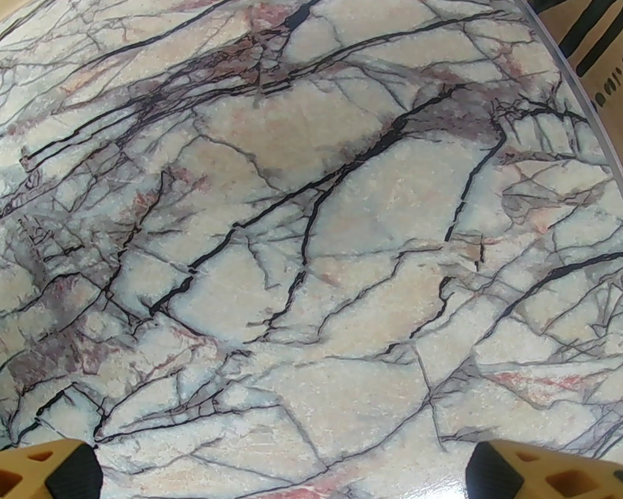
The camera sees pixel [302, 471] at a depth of 243 millimeters.
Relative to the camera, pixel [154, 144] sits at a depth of 283 millimeters.
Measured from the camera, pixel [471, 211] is 263 millimeters away.
